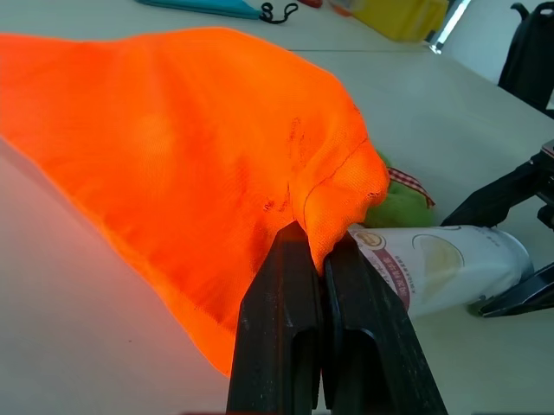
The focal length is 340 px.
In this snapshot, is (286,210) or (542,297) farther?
(542,297)

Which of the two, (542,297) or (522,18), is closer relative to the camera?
(542,297)

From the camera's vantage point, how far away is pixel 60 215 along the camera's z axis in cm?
13.0

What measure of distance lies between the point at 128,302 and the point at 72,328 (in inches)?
0.72

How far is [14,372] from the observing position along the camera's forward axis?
0.097 meters

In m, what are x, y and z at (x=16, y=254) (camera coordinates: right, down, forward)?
(-0.092, 0.016, 0.119)

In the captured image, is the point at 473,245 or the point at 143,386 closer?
the point at 143,386

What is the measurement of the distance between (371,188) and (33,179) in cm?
13.4

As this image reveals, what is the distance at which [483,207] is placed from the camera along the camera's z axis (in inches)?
7.69

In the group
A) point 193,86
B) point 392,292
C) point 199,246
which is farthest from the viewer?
point 193,86

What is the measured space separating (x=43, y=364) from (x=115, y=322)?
22mm

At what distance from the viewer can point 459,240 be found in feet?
0.534

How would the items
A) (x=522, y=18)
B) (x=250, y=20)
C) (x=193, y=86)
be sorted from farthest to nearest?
1. (x=522, y=18)
2. (x=250, y=20)
3. (x=193, y=86)

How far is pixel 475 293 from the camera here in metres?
0.161

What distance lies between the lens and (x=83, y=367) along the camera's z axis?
0.339 feet

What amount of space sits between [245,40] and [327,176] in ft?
0.280

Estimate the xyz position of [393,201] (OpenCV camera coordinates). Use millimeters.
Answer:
(69, -4, 201)

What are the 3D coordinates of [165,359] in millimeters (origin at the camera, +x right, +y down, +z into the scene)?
(-36, 49, 109)

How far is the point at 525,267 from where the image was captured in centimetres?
17.6

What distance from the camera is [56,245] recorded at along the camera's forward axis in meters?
0.124

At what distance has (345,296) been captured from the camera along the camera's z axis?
64mm

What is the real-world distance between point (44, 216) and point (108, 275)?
3.7cm

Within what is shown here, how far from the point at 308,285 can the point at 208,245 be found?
0.175 ft
